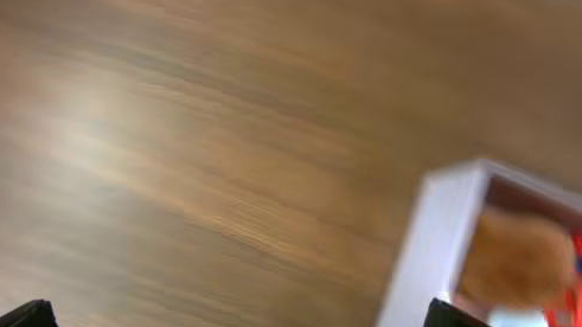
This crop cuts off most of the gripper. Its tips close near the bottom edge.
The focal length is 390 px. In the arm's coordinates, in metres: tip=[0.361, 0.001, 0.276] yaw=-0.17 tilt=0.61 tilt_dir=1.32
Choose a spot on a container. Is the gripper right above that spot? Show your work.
Container: pixel (428, 270)
Spot straight below the gripper: (223, 261)
Offset right in the image ~ 0.174 m
Offset up in the image ~ -0.004 m
Image right, in the arm's axes = (cos(yaw), sin(yaw)) = (cos(-0.17), sin(-0.17)) = (0.986, -0.169)
Image up, in the arm's axes = (-sin(yaw), cos(yaw)) = (0.169, 0.986)
Move = offset right * image right + offset up * image up = 0.174 * (0.986, -0.169) + (-0.004) * (0.169, 0.986) = (0.171, -0.033) m
Goal = tip + move = (0.361, 0.001) + (0.171, -0.033) = (0.532, -0.032) m
Length of the move = sqrt(0.171**2 + (-0.033)**2) = 0.174 m
Lined up (within 0.02 m)? 0.174 >= 0.02, so no
